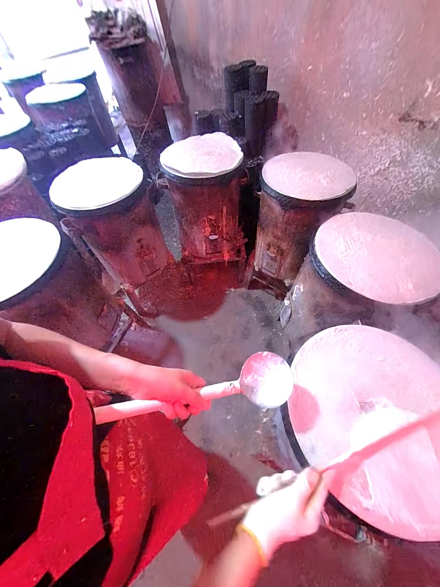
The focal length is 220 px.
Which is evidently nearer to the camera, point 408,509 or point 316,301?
point 408,509

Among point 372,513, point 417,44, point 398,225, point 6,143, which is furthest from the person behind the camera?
point 6,143

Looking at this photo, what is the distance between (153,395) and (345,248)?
680 mm

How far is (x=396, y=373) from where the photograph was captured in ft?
1.62

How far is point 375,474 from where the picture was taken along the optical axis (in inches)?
15.63

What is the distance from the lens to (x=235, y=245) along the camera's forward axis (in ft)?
4.17

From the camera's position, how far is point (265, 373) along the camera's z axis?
427 millimetres

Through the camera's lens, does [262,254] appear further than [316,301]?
Yes

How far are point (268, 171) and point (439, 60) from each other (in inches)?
29.86

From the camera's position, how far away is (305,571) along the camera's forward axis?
2.949 ft

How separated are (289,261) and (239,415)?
0.82 m

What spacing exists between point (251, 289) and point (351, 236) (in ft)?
2.69

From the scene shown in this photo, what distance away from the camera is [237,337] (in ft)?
4.48

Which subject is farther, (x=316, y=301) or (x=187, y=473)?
(x=316, y=301)

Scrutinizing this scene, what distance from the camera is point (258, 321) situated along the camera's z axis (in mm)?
1402

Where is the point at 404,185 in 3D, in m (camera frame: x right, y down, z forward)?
(0.967, -0.567, 1.158)

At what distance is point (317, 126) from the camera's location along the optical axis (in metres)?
1.30

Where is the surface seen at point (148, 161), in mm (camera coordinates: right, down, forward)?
(-655, -1207, 2022)

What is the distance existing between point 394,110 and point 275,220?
788 millimetres

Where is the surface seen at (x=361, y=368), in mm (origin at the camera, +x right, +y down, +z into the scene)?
(320, 170, 500)

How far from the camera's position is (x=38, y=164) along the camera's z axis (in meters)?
1.26

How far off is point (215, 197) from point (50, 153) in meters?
1.02

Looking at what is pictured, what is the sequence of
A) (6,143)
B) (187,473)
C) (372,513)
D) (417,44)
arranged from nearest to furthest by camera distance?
1. (372,513)
2. (187,473)
3. (417,44)
4. (6,143)
